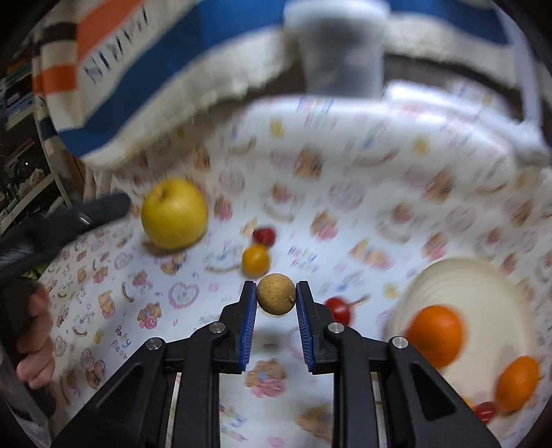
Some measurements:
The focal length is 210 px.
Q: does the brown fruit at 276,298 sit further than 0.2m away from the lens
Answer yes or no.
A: no
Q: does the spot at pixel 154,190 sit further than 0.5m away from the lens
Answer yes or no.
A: no
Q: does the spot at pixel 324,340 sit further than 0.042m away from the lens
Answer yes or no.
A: yes
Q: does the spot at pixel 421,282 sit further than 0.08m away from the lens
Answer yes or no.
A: yes
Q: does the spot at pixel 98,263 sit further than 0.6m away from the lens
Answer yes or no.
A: no
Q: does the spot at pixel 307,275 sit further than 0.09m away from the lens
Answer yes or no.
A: yes
